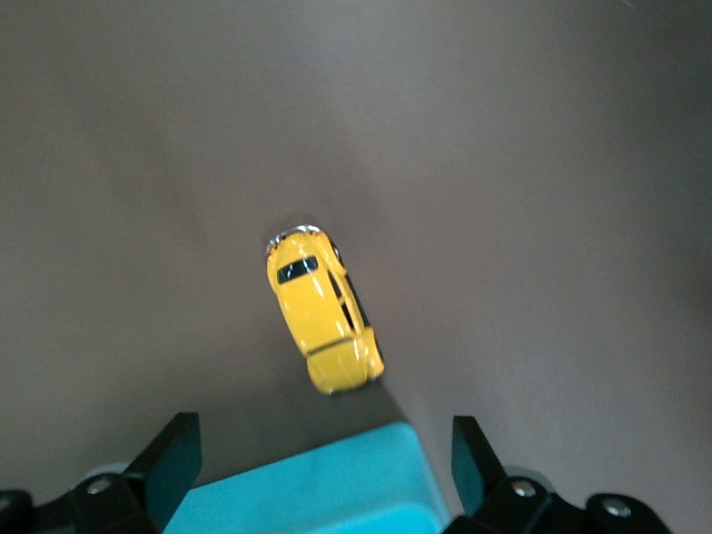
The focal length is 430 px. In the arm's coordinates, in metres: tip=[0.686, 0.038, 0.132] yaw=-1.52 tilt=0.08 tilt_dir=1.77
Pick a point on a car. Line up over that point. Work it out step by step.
Car: pixel (324, 324)
Spot straight below the gripper: (351, 348)
Error right in the image ≈ -0.016 m
Error up in the image ≈ 0.016 m
Image right, in the arm's axes = (cos(yaw), sin(yaw)) = (cos(-1.52), sin(-1.52)) = (0.051, -0.999)
Image up, in the arm's axes = (-sin(yaw), cos(yaw)) = (0.999, 0.051)
Move = error right * image right + error up * image up = -0.016 * (0.051, -0.999) + 0.016 * (0.999, 0.051) = (0.015, 0.017) m
New position = tip + move = (0.686, 0.038) + (0.015, 0.017) = (0.701, 0.055) m
Length of the move = sqrt(0.015^2 + 0.017^2) = 0.023 m
Lined up before moving (within 0.02 m)? 0.023 >= 0.02, so no
